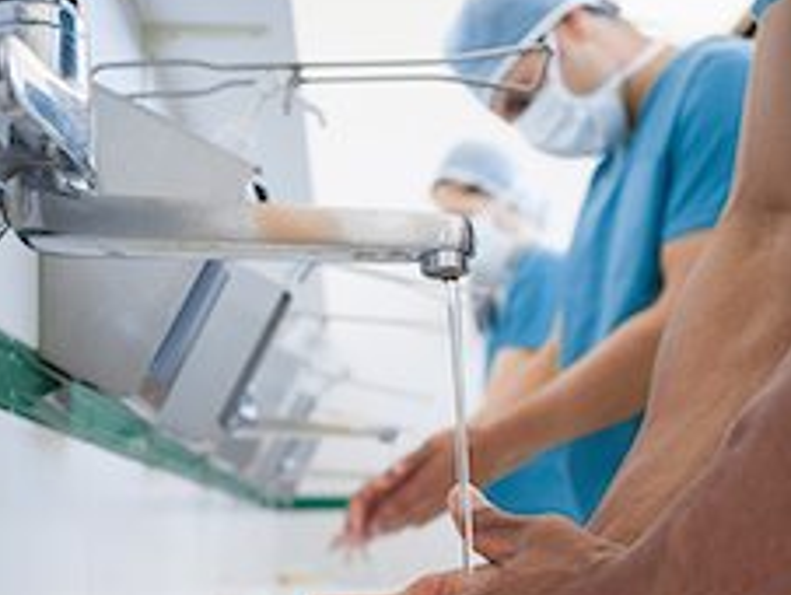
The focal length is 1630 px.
**Question:** Can you tell whether the surgical mask at column 582, row 113 is broader than 0.9 ft?
**Answer:** no

